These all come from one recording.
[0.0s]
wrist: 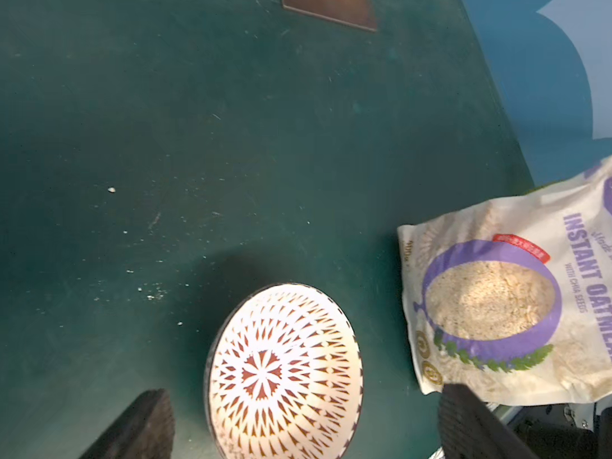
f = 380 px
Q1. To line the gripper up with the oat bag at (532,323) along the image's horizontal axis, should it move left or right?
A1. right

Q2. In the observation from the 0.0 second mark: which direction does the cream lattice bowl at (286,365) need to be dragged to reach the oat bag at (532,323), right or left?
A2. right

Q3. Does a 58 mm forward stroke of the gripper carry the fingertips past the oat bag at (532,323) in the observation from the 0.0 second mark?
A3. No

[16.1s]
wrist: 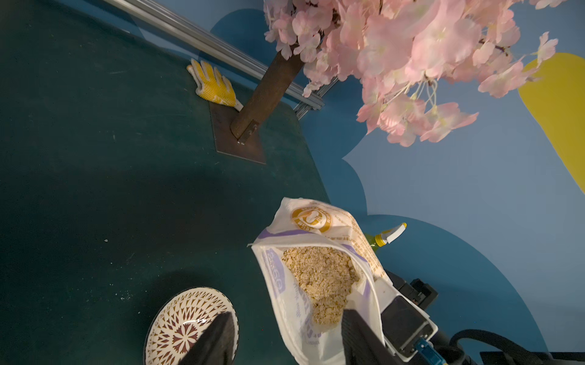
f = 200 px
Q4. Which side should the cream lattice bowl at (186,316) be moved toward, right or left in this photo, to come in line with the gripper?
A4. right

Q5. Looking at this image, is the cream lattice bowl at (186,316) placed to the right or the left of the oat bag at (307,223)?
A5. left

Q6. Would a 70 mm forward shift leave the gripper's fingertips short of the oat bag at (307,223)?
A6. Yes

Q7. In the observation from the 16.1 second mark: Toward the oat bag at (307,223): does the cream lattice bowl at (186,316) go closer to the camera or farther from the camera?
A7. closer

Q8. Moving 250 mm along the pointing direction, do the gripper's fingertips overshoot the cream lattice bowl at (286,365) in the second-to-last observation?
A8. Yes

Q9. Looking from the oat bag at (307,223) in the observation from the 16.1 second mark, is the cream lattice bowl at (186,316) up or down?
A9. down

